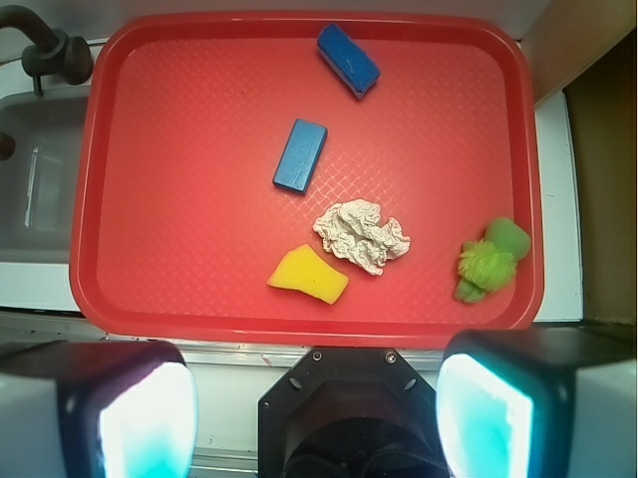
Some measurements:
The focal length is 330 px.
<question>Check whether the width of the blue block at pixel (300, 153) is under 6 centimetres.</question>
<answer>Yes.</answer>
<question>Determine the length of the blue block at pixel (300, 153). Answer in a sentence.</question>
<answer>It's 6.3 centimetres long.</answer>
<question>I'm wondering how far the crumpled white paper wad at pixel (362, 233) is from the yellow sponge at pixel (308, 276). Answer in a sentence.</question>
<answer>They're about 5.4 centimetres apart.</answer>
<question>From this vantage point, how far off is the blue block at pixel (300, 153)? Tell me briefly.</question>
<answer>Looks like 28.2 centimetres.</answer>
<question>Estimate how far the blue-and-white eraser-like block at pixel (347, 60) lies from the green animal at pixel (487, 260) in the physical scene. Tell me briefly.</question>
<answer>Somewhere around 20.9 centimetres.</answer>
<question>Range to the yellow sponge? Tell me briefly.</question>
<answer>About 25.7 centimetres.</answer>
